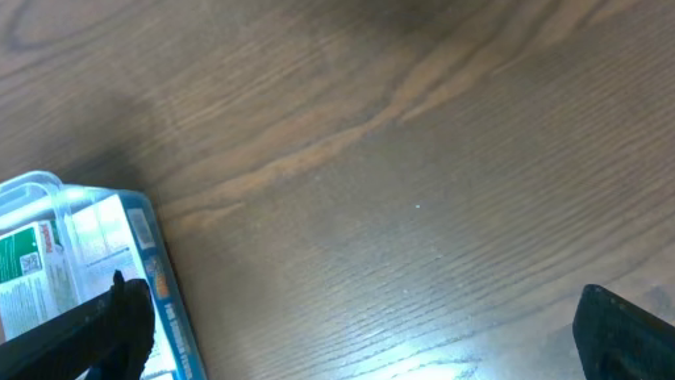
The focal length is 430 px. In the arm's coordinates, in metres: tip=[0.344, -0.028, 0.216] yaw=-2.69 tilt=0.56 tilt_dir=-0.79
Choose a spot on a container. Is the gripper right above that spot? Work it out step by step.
Container: at (44, 234)
Going straight down, the gripper lands at: (424, 238)
Error right in the image: about -0.274 m
Error up in the image: about 0.001 m
Image right, in the arm's axes = (cos(yaw), sin(yaw)) = (cos(-2.69), sin(-2.69)) = (-0.900, -0.436)
Image up, in the arm's axes = (-sin(yaw), cos(yaw)) = (0.436, -0.900)
Move = error right * image right + error up * image up = -0.274 * (-0.900, -0.436) + 0.001 * (0.436, -0.900) = (0.247, 0.119) m
Goal = tip + move = (0.344, -0.028) + (0.247, 0.119) = (0.591, 0.091) m
Distance to move = sqrt(0.247^2 + 0.119^2) = 0.274 m
Lined up (within 0.02 m)? 0.274 >= 0.02, so no
